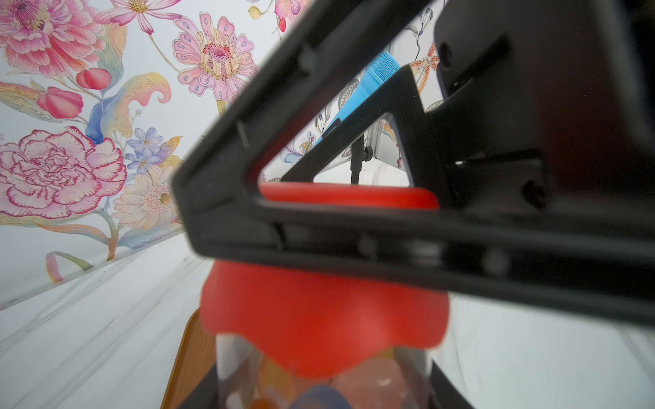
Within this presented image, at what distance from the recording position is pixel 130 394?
265 mm

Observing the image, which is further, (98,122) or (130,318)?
(98,122)

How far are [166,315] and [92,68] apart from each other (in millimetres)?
355

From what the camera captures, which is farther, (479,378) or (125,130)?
(125,130)

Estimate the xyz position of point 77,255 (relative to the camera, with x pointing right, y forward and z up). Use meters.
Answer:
(-0.439, 0.407, -0.094)

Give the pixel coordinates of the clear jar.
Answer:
(237, 368)

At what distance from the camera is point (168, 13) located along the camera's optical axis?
14.33 inches

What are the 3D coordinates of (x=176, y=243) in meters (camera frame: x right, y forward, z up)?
(-0.290, 0.450, -0.082)

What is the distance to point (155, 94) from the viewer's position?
39.0 centimetres

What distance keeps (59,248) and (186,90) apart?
331 millimetres

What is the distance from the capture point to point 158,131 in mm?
412

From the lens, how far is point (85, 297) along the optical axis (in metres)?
0.361

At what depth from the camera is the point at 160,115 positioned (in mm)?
406

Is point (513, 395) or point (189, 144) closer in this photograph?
point (513, 395)

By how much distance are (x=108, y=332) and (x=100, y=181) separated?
22.6 cm

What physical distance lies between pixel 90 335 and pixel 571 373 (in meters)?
0.641

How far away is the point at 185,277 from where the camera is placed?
390 mm

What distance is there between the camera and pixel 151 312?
0.343 metres
